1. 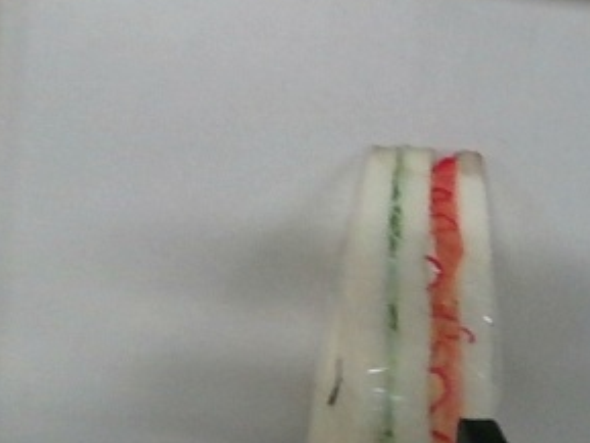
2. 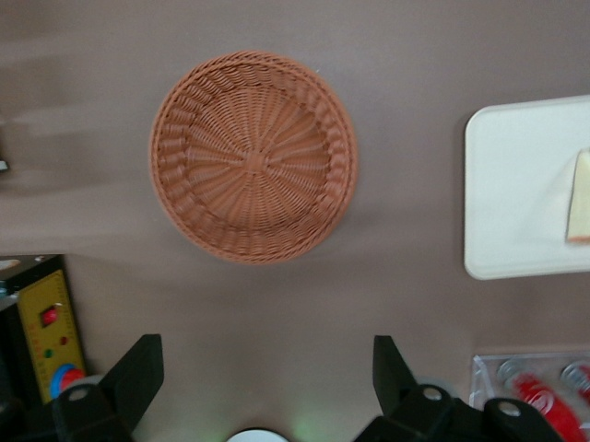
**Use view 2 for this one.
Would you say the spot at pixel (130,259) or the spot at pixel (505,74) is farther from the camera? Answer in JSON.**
{"estimate": "spot at pixel (130,259)"}

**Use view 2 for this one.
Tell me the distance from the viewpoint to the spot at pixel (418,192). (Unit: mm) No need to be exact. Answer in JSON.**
{"estimate_mm": 556}

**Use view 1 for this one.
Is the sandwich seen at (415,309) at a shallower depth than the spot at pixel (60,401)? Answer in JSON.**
{"estimate": true}

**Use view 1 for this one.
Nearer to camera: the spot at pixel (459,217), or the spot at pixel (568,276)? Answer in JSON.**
{"estimate": "spot at pixel (459,217)"}

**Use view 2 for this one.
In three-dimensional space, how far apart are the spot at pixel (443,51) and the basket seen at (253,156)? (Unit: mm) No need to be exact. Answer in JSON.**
{"estimate_mm": 312}

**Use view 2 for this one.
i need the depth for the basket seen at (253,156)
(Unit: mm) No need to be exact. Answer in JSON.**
{"estimate_mm": 541}

